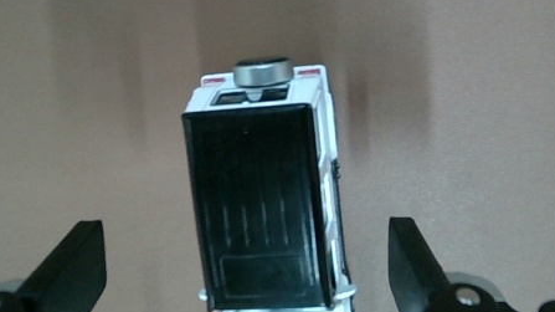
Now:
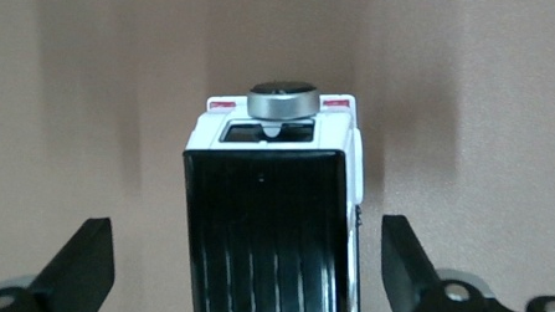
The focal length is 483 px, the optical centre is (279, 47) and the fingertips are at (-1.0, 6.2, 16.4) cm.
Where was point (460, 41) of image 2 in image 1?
[413, 15]
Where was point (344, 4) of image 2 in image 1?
out of view
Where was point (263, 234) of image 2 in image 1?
[251, 176]
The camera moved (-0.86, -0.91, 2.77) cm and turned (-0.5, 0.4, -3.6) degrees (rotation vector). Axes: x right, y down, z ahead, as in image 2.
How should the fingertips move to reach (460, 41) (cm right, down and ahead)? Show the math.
In image 1: (413, 15)
Lens distortion: small
Corrected for the turn = (413, 15) rotated by (0.5, -0.4, 3.6) degrees = (411, 19)
Shift in x = 411 - 460 = -49 px
Pixels from centre = 411 - 279 = 132 px
Depth = (focal length * move right - pixels from centre * move ahead) / shift = (483 * (-0.86) - 132 * 2.77) / (-49) = (-415.38 - 365.64) / (-49) = -781.02 / (-49) = 15.9 cm
Right of the camera = (x - centre x) * depth / focal length = (460 - 279) * 15.9 / 483 = 6.0 cm
Down from the camera = (y - centre y) * depth / focal length = (41 - 47) * 15.9 / 483 = -0.2 cm
From the fingertips = (right, down, depth) - fingertips = (6.0, -0.2, 15.9) - (-1.0, 6.2, 16.4) = (7.0, -6.4, -0.5) cm
If I closed now, would that point be between the fingertips? no
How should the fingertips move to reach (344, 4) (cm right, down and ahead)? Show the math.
In image 1: out of view, so can't triangulate
Depth ≈ 16.4 cm
Right of the camera = (x - centre x) * depth / focal length = (344 - 279) * 16.4 / 483 = 2.2 cm
Down from the camera = (y - centre y) * depth / focal length = (4 - 47) * 16.4 / 483 = -1.5 cm
From the fingertips = (right, down, depth) - fingertips = (2.2, -1.5, 16.4) - (-1.0, 6.2, 16.4) = (3.2, -7.7, 0.0) cm
If I closed now, would that point be between the fingertips? no
